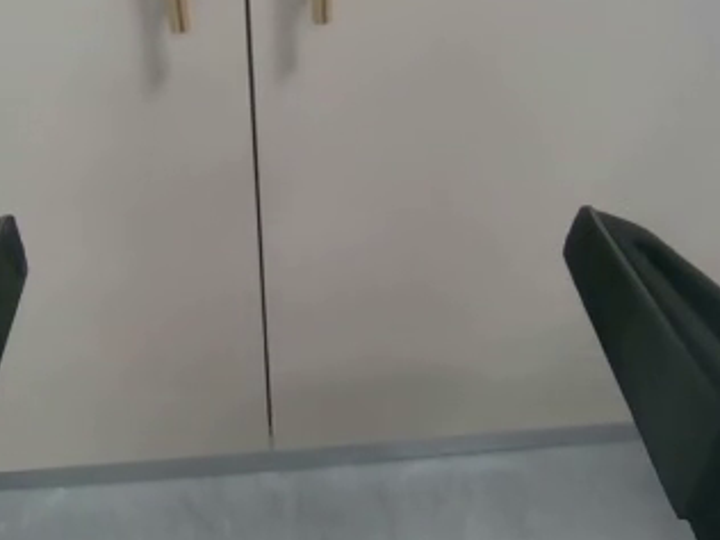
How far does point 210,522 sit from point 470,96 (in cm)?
50.8

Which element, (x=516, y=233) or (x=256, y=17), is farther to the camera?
(x=516, y=233)

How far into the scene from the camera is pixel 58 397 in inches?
23.71

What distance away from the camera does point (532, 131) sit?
520mm

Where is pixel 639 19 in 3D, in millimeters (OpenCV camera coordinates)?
(169, -155, 481)

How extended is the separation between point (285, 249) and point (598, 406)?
37.9cm

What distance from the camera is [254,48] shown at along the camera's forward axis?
439 millimetres

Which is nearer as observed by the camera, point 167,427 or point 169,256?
point 169,256

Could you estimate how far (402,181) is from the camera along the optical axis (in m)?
0.526

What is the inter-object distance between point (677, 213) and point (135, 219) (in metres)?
0.408

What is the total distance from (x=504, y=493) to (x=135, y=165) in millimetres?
553

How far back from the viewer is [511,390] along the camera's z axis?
0.710 m

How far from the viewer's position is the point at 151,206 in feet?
1.628

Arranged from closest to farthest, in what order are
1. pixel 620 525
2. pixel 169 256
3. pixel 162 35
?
pixel 162 35 → pixel 169 256 → pixel 620 525

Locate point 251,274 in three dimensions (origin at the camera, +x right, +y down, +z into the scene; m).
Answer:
(-0.084, 0.004, 0.555)

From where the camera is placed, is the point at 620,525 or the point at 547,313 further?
the point at 620,525

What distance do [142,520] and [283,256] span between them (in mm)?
372

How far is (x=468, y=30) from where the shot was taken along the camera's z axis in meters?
0.461

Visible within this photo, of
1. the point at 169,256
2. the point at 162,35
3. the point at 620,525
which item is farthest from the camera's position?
the point at 620,525

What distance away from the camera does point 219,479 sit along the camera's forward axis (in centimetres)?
78.2

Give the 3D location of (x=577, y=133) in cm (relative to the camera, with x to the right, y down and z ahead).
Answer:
(14.6, -9.3, 52.9)

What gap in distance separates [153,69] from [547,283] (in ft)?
1.182

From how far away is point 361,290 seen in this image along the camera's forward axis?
588mm
